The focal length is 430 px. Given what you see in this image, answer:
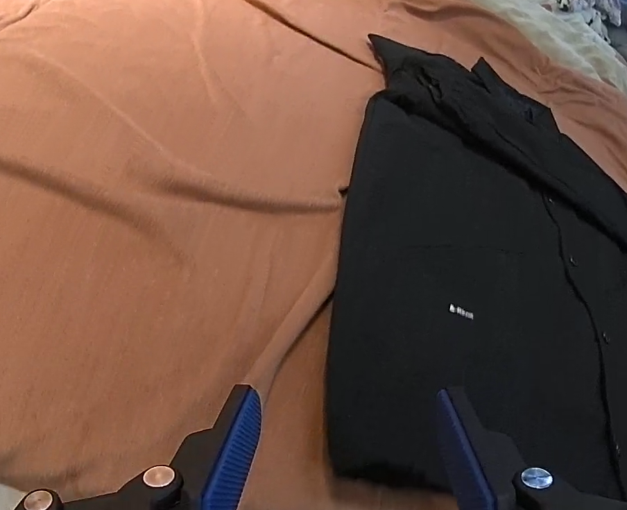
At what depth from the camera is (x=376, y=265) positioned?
0.795 ft

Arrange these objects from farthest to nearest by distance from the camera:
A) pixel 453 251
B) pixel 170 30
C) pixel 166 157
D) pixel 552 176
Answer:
pixel 552 176 > pixel 170 30 > pixel 453 251 > pixel 166 157

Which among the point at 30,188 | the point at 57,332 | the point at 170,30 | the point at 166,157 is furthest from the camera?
the point at 170,30

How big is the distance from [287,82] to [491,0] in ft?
2.81

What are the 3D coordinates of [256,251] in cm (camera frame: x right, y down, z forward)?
(-3.0, -0.2, 22.6)

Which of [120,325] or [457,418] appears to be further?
[120,325]

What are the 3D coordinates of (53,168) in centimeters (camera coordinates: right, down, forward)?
(-14.4, -4.9, 20.0)

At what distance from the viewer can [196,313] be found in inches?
7.47

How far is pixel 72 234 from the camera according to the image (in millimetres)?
185

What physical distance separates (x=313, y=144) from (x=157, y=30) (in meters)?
0.20

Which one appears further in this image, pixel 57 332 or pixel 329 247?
pixel 329 247

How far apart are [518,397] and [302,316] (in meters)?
0.14

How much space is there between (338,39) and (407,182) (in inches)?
11.44

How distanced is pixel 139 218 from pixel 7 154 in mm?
94

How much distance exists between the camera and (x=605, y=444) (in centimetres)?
23.4

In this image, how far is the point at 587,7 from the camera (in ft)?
4.38

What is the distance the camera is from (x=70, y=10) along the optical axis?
31.4cm

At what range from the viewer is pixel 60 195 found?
0.19m

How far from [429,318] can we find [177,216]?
0.15 metres

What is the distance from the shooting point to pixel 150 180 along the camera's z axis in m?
0.23

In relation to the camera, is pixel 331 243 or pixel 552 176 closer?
pixel 331 243

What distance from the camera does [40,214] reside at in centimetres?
18.3

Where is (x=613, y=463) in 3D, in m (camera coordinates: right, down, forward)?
(0.216, 0.150, 0.225)
